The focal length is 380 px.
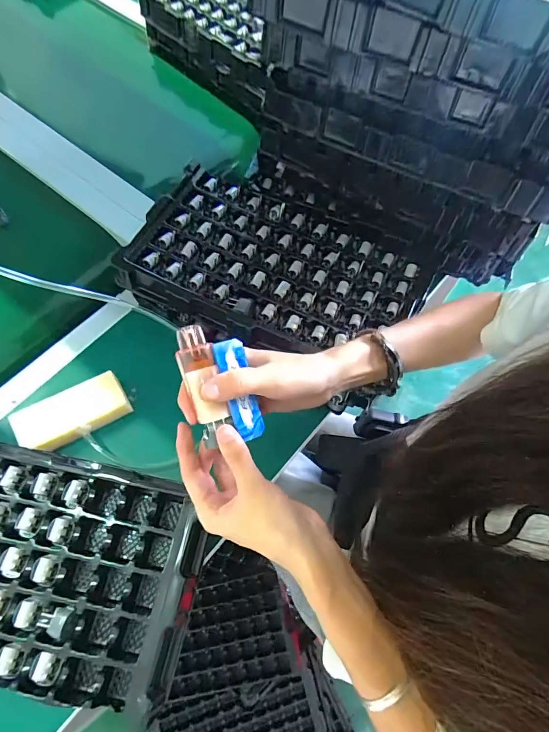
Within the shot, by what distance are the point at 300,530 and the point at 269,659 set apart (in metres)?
0.611

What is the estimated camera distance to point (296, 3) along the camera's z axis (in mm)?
386

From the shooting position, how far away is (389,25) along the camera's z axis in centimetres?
37.1

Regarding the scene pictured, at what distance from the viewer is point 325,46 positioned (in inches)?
15.65

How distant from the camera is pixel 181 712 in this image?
0.724 metres

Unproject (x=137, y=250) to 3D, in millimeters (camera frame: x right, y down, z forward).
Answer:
(-167, -131, 502)

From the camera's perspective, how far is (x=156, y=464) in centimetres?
43.0

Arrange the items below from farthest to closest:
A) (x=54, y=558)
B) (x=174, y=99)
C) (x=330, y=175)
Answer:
(x=174, y=99)
(x=330, y=175)
(x=54, y=558)

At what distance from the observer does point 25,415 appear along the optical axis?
0.431 m

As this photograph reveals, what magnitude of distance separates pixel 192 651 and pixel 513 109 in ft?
3.085

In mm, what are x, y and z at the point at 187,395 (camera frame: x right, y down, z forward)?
(-67, 28, 298)

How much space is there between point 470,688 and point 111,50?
1230mm

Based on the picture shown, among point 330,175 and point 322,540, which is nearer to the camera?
point 322,540

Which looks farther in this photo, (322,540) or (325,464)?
(325,464)

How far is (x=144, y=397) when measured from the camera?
19.32 inches

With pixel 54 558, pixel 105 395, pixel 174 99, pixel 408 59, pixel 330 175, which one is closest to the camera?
pixel 54 558

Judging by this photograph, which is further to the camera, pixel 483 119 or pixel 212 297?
pixel 212 297

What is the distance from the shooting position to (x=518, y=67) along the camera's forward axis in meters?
0.350

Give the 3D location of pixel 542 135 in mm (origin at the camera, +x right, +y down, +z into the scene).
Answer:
(244, -201, 384)

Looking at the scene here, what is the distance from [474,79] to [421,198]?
122mm

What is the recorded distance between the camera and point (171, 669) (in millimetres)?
318

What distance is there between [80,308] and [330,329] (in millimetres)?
385

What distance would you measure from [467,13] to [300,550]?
1.377 ft
